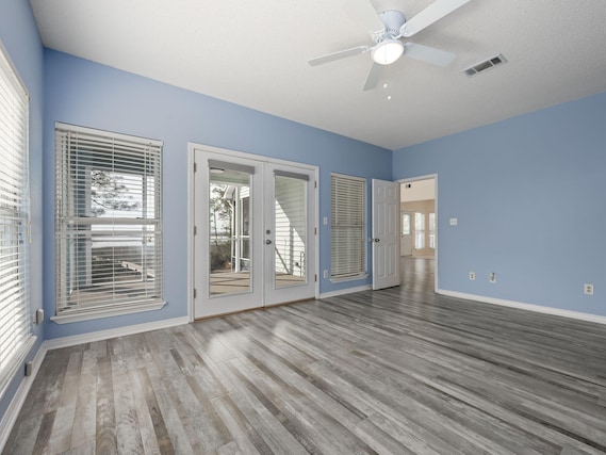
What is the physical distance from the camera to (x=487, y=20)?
219 cm

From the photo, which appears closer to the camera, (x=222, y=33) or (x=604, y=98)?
(x=222, y=33)

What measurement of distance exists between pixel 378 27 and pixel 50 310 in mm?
3682

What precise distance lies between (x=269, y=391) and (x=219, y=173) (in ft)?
8.60

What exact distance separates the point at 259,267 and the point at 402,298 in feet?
7.84

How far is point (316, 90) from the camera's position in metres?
3.30

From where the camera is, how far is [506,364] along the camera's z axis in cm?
226

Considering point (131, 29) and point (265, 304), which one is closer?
point (131, 29)

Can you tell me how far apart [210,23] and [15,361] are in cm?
273

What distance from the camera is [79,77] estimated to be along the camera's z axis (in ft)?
8.89

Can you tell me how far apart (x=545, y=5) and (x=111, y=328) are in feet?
15.3

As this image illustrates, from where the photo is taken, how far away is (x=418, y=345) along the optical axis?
2642 mm

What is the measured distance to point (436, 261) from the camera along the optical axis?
16.6ft

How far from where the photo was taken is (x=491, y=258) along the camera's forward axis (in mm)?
4341

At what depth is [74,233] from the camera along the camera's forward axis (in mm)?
2683

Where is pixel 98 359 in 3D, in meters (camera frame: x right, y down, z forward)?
(-1.73, 1.12, 2.37)

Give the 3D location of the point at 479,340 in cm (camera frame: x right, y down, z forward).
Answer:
(178, 114, 278)

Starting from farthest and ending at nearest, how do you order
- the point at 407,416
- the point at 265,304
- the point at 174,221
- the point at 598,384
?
the point at 265,304, the point at 174,221, the point at 598,384, the point at 407,416

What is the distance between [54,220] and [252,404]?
2.46 m

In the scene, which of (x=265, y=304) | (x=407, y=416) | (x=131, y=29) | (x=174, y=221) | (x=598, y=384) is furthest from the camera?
(x=265, y=304)

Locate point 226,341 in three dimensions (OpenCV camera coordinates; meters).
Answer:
(-0.76, 1.13, 2.75)

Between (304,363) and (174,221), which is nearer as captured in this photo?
(304,363)

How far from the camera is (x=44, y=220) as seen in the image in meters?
2.53
